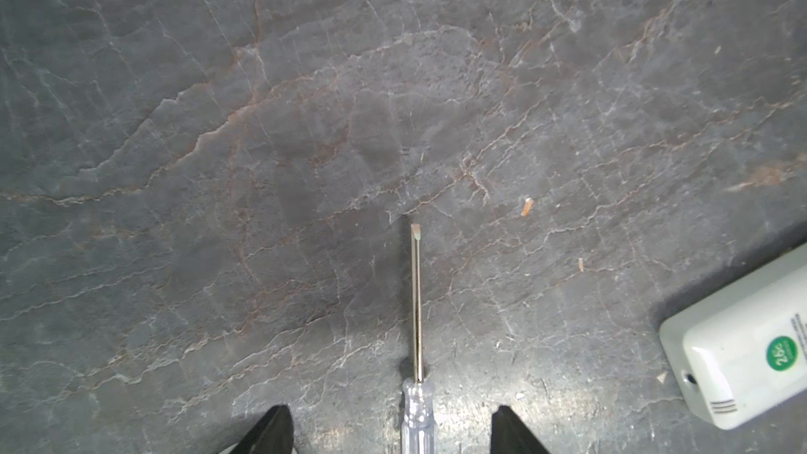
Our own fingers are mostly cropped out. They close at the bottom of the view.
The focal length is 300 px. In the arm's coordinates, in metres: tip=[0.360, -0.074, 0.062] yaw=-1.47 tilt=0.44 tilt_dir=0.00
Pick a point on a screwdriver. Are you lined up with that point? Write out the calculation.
Screwdriver: pixel (417, 403)
Where the gripper would land: (379, 362)
Gap right in the picture: about 0.018 m
Gap up in the picture: about -0.015 m
Picture right, in the arm's axes = (cos(yaw), sin(yaw)) = (cos(-1.47), sin(-1.47)) = (0.101, -0.995)
Picture up, in the arm's axes = (-sin(yaw), cos(yaw)) = (0.995, 0.101)
Move = gap right * picture right + gap up * picture up = 0.018 * (0.101, -0.995) + (-0.015) * (0.995, 0.101) = (-0.013, -0.019) m
Goal = tip + move = (0.360, -0.074) + (-0.013, -0.019) = (0.347, -0.093) m
Distance to move = sqrt((-0.013)^2 + (-0.019)^2) = 0.023 m
Lined up (within 0.02 m)? 0.023 >= 0.02, so no
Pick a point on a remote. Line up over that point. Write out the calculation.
Remote: pixel (739, 339)
Where the gripper would land: (379, 362)
Gap right in the picture: about 0.169 m
Gap up in the picture: about 0.012 m
Picture right, in the arm's axes = (cos(yaw), sin(yaw)) = (cos(-1.47), sin(-1.47)) = (0.101, -0.995)
Picture up, in the arm's axes = (-sin(yaw), cos(yaw)) = (0.995, 0.101)
Move = gap right * picture right + gap up * picture up = 0.169 * (0.101, -0.995) + 0.012 * (0.995, 0.101) = (0.029, -0.167) m
Goal = tip + move = (0.360, -0.074) + (0.029, -0.167) = (0.389, -0.241) m
Distance to move = sqrt(0.029^2 + (-0.167)^2) = 0.169 m
Lined up before moving (within 0.02 m)? 0.169 >= 0.02, so no
